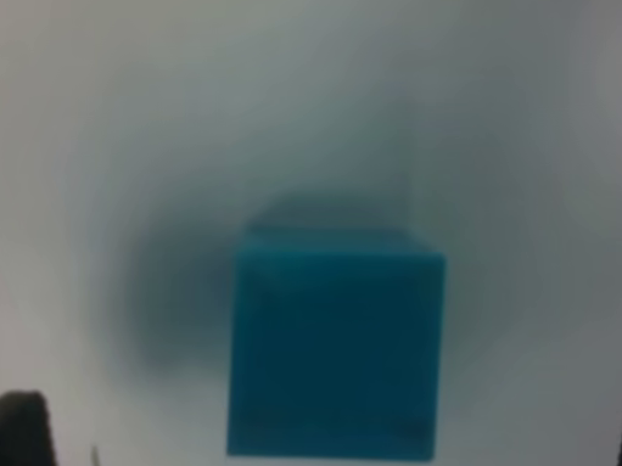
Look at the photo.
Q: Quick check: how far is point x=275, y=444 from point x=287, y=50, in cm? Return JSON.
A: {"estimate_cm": 9.0}
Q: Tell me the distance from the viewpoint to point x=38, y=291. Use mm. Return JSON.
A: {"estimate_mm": 175}
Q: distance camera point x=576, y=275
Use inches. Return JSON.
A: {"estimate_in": 7.1}
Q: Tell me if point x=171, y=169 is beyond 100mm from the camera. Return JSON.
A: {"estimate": true}
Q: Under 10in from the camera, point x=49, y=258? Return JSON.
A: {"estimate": true}
